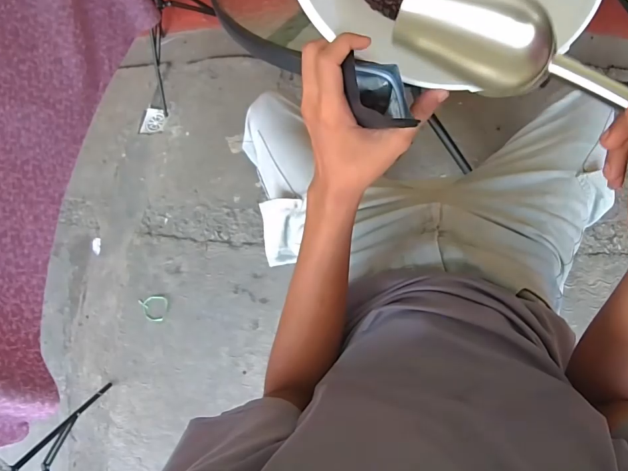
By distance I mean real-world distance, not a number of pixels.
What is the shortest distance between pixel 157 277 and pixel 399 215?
34.32 inches

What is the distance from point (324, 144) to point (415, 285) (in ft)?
0.562

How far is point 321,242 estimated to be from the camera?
1.159 ft

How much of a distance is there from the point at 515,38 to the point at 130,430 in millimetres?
1239

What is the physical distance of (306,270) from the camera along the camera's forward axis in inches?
14.45

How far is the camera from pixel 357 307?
1.352ft

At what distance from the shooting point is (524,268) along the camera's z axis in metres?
0.408

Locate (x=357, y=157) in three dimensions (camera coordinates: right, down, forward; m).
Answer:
(0.033, -0.060, 0.312)

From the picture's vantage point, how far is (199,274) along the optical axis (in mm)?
1121

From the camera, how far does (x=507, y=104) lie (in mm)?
1040

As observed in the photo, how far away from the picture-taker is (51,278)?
1170mm

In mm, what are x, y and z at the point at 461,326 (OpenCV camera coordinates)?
(130, 84, 345)

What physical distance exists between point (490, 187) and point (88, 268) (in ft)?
3.914

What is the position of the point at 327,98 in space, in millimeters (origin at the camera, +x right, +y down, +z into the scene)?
(8, -97, 279)

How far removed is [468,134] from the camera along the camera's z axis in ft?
3.525

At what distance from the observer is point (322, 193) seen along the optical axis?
339 mm
